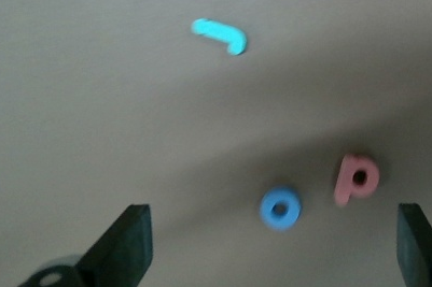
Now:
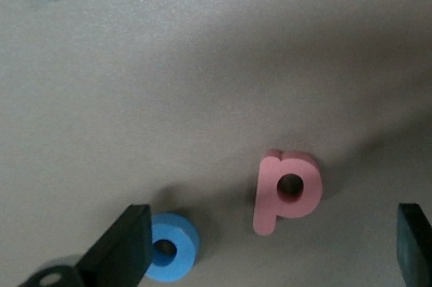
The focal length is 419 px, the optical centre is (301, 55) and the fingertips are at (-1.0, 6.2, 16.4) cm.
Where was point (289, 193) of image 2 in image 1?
[358, 181]
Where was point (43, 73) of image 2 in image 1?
[227, 97]
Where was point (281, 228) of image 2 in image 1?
[351, 202]
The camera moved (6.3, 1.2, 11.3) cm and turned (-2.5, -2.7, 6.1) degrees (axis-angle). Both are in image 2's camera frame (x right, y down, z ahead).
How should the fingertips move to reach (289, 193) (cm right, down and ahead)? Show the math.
In image 1: (358, 181)
Lens distortion: small
With the camera's turn undone = (358, 181) rotated by (2.5, 2.7, -6.1) degrees = (390, 155)
Disparity in x = 390 - 289 = 101 px
Pixels from centre = 390 - 301 = 89 px
Depth = (focal length * move right - pixels from centre * move ahead) / disparity = (419 * 6.3 - 89 * 11.3) / 101 = (2639.7 - 1005.7) / 101 = 1634 / 101 = 16.2 cm
Right of the camera = (x - centre x) * depth / focal length = (289 - 301) * 16.2 / 419 = -0.5 cm
Down from the camera = (y - centre y) * depth / focal length = (193 - 55) * 16.2 / 419 = 5.3 cm
From the fingertips = (right, down, depth) - fingertips = (-0.5, 5.3, 16.2) - (-1.0, 6.2, 16.4) = (0.5, -0.9, -0.2) cm
Between the fingers? yes
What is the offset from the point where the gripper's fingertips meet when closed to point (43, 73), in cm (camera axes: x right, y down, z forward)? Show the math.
In image 1: (227, 97)
Lens distortion: small
With the camera's turn undone = (227, 97) rotated by (2.5, 2.7, -6.1) degrees = (251, 85)
Disparity in x = 251 - 43 = 208 px
Pixels from centre = 251 - 301 = -50 px
Depth = (focal length * move right - pixels from centre * move ahead) / disparity = (419 * 6.3 - (-50) * 11.3) / 208 = (2639.7 - (-565)) / 208 = 3204.7 / 208 = 15.4 cm
Right of the camera = (x - centre x) * depth / focal length = (43 - 301) * 15.4 / 419 = -9.5 cm
Down from the camera = (y - centre y) * depth / focal length = (73 - 55) * 15.4 / 419 = 0.7 cm
From the fingertips = (right, down, depth) - fingertips = (-9.5, 0.7, 15.4) - (-1.0, 6.2, 16.4) = (-8.5, -5.5, -1.0) cm
Between the fingers? no
